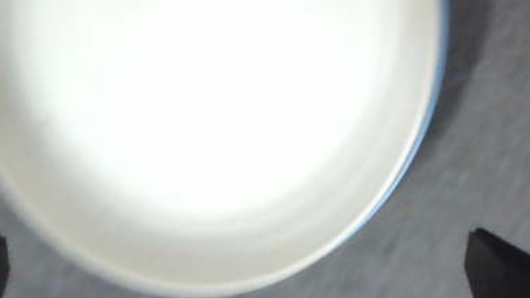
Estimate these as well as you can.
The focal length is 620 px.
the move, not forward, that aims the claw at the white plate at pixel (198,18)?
Left by 1.7 cm / up by 0.9 cm.
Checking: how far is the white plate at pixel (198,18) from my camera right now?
26.5 cm.
